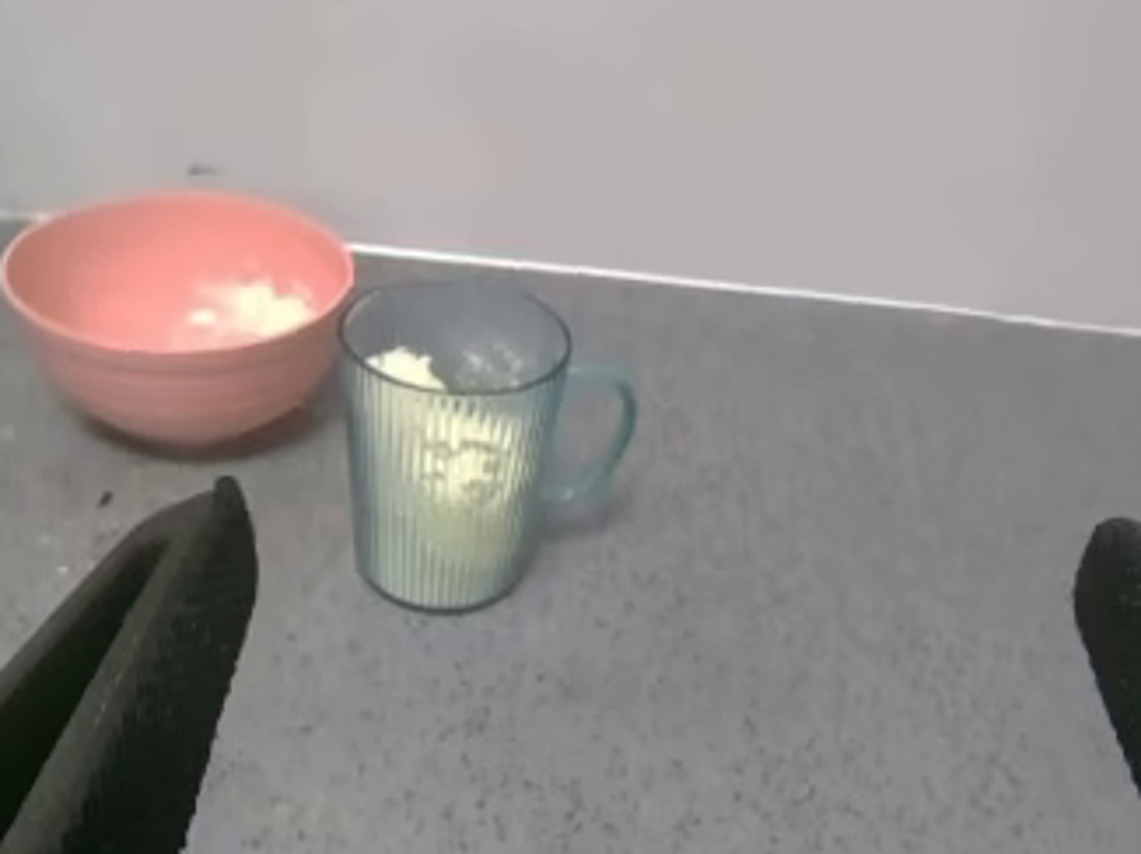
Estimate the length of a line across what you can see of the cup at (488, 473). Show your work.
Actual span ≈ 12.4 cm
Edge pixels: (488, 285), (488, 603)
Span in the image = 603 - 285 = 318 px
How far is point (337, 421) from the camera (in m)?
0.549
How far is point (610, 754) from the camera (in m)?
0.414
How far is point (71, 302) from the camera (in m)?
0.517
